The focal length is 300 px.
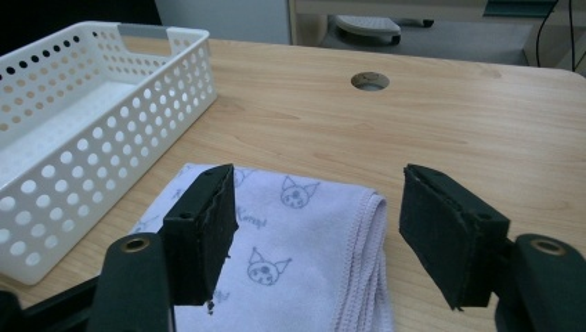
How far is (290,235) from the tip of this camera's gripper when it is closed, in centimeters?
10.2

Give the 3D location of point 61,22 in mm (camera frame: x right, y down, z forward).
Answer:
(-867, -536, 1120)

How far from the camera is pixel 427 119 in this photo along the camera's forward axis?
32.6cm

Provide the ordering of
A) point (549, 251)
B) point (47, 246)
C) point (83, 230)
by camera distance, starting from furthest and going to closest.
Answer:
point (83, 230) > point (47, 246) > point (549, 251)

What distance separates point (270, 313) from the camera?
172 millimetres

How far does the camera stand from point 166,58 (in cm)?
38.0

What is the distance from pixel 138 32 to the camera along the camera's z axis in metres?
0.37

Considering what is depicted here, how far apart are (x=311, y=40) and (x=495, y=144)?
5.029ft

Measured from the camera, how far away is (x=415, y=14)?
4.043 ft

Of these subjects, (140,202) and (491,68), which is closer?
(140,202)

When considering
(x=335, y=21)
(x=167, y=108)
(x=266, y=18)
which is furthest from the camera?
(x=335, y=21)

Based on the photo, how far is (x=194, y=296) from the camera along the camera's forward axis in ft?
0.24

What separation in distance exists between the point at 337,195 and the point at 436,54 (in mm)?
1717

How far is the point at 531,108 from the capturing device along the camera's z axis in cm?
32.8

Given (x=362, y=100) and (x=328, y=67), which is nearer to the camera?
(x=362, y=100)

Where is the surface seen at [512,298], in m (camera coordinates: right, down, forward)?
(0.046, 0.028, 0.063)

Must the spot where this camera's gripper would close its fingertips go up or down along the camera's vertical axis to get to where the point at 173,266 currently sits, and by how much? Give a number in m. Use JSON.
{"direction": "down", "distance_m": 0.017}

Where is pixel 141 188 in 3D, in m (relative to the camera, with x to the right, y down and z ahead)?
(-0.143, 0.022, 0.285)

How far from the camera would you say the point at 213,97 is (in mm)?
376

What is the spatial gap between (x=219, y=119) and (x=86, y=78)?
0.714ft

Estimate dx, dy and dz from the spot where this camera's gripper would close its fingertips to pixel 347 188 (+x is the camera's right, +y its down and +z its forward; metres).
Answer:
(0.029, 0.010, 0.096)

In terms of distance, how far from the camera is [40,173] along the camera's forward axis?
204 mm

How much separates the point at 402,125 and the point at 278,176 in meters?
0.17

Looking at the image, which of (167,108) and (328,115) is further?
(328,115)

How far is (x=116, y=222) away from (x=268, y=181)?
14.4 cm

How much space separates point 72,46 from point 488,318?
1.713 ft

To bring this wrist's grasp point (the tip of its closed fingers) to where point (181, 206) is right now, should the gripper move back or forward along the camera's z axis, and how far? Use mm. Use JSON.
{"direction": "back", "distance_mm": 39}
